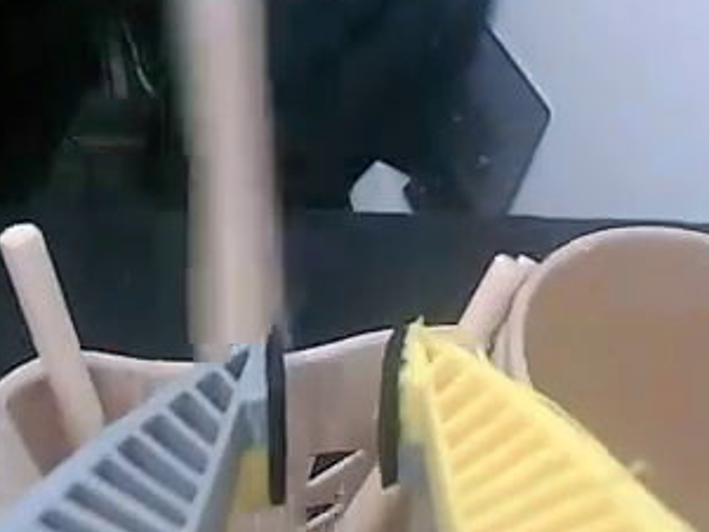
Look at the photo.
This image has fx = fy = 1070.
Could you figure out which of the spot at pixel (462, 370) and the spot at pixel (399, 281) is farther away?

The spot at pixel (399, 281)

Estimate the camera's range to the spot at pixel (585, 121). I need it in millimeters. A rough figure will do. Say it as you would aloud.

One thousand one hundred twenty-three millimetres

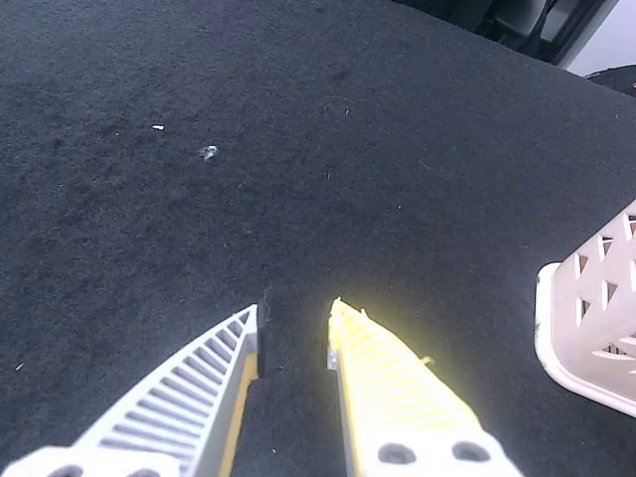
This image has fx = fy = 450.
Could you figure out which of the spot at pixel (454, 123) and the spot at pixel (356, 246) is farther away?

The spot at pixel (454, 123)

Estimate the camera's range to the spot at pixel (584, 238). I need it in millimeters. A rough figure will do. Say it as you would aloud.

Two hundred fifty-nine millimetres

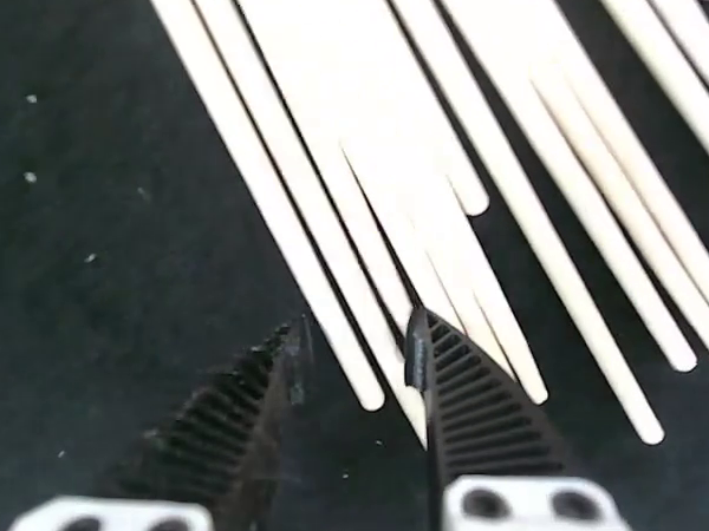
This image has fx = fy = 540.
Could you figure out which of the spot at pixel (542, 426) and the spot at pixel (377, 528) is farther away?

The spot at pixel (377, 528)

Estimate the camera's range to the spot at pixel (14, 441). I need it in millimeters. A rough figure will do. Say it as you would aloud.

One hundred twenty-four millimetres

